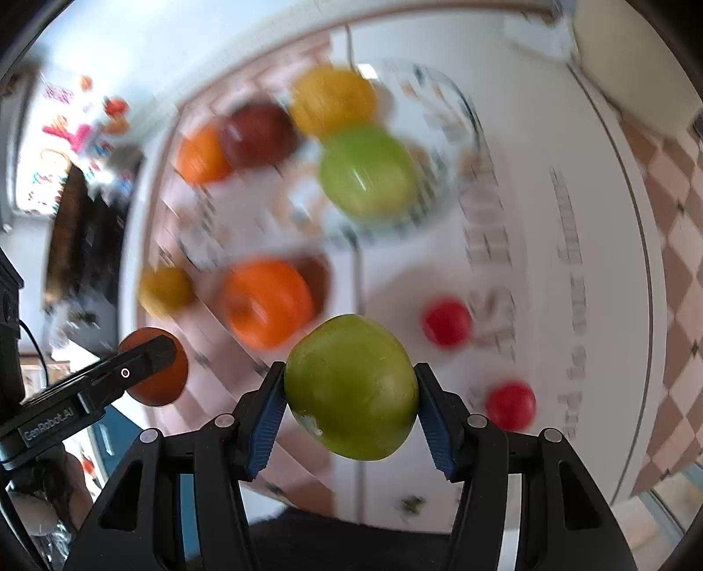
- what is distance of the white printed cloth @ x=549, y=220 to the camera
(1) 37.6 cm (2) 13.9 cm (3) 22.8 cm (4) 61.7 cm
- (2) 13.9 cm
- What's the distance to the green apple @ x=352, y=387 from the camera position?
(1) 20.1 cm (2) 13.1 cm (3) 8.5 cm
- (3) 8.5 cm
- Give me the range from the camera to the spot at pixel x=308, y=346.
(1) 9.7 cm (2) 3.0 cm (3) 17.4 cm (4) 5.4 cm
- (1) 9.7 cm
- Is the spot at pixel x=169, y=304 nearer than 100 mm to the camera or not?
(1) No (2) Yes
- (1) No
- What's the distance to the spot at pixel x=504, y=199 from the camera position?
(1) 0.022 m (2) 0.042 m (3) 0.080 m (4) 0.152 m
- (4) 0.152 m
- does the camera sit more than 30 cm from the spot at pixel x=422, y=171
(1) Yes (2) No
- (2) No
